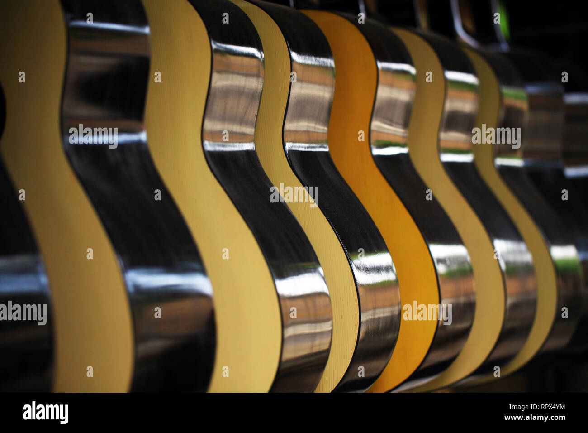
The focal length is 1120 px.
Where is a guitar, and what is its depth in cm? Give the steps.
Pixel: (390, 207)
Opposite edges: (340, 16), (443, 366)
Size in pixels = √((443 − 340)² + (366 − 16)²) = 365 px
Real size ≈ 47.0 cm
Depth = focal length × real size ÷ size in pixels = 1120 × 47.0 ÷ 365 = 144.2 cm
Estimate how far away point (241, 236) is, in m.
1.211
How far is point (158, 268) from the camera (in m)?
1.103
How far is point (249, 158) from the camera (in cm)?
127.1
